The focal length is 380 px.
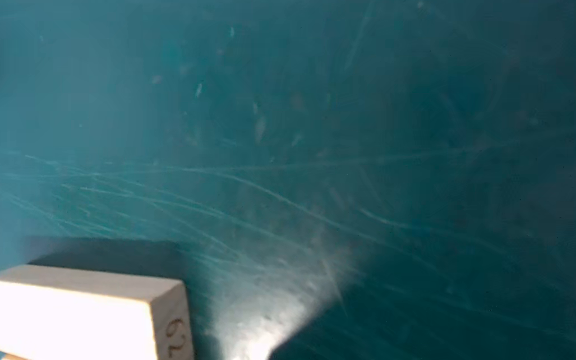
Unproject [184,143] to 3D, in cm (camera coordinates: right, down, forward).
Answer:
(-2.7, -0.9, 9.6)

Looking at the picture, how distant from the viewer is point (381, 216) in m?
0.080

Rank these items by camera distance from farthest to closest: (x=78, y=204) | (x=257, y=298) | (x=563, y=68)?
1. (x=78, y=204)
2. (x=257, y=298)
3. (x=563, y=68)

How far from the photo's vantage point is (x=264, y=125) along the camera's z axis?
87 mm

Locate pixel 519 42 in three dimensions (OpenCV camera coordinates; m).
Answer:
(0.038, -0.021, 0.067)

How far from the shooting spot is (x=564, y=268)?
2.73 inches

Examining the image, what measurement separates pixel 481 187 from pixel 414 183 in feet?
0.037

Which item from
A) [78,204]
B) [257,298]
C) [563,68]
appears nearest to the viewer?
[563,68]

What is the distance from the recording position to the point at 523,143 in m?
0.069

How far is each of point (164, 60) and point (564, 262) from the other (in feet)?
0.305

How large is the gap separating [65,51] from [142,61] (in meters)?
0.030

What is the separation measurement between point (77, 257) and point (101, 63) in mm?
59

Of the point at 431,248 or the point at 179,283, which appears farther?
the point at 179,283

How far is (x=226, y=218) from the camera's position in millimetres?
94

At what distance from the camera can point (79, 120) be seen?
0.110 m

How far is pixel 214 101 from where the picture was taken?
9.1 centimetres

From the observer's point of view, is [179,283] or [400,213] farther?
[179,283]

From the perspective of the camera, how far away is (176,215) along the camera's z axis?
10.0 cm

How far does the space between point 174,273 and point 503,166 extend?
0.267ft

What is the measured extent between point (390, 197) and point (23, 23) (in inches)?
4.76

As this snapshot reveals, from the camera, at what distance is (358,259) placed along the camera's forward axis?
0.083 m

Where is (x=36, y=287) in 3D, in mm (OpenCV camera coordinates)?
(-75, 30, 105)

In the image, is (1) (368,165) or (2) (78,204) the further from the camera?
(2) (78,204)
